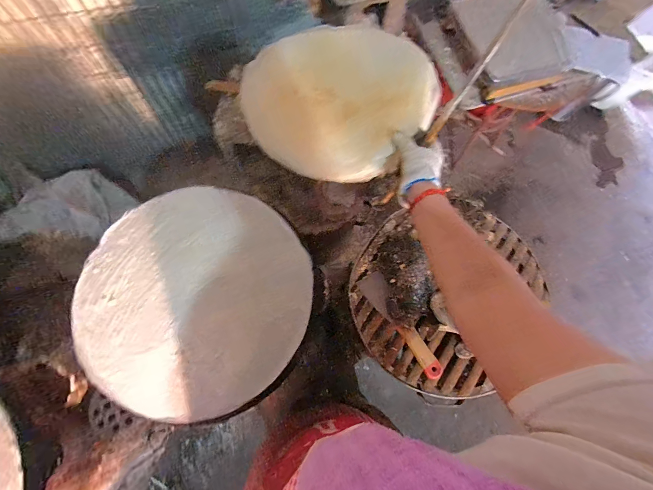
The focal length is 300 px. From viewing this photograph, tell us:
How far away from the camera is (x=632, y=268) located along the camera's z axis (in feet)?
4.973

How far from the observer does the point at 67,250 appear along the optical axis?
119.6 centimetres

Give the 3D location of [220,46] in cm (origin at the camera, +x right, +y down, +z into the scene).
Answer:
(-40.6, -76.2, 115.0)

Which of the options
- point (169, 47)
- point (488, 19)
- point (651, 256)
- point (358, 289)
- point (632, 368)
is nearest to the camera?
point (632, 368)

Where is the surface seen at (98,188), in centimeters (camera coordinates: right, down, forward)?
(-93.4, -23.3, 122.8)

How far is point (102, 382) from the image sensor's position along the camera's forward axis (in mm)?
458

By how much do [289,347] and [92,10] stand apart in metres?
1.198

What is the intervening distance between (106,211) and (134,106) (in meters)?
0.438

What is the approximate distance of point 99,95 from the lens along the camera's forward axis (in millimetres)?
1128

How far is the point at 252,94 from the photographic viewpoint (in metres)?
0.619

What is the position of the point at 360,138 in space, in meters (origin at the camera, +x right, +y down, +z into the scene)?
(0.070, -0.217, 0.613)

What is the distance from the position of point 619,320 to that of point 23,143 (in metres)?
2.713

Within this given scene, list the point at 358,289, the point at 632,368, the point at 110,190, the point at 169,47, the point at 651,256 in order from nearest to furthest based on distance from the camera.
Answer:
the point at 632,368 < the point at 358,289 < the point at 169,47 < the point at 110,190 < the point at 651,256

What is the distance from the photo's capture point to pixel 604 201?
5.212 feet

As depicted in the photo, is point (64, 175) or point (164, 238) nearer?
point (164, 238)

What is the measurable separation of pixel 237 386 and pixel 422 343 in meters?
0.333

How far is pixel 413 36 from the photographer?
115.2cm

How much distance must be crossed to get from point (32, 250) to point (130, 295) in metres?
1.055

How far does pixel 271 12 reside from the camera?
1102 millimetres

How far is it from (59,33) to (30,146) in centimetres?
44.2

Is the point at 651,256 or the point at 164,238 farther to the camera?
the point at 651,256

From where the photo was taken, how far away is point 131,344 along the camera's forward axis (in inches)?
18.49
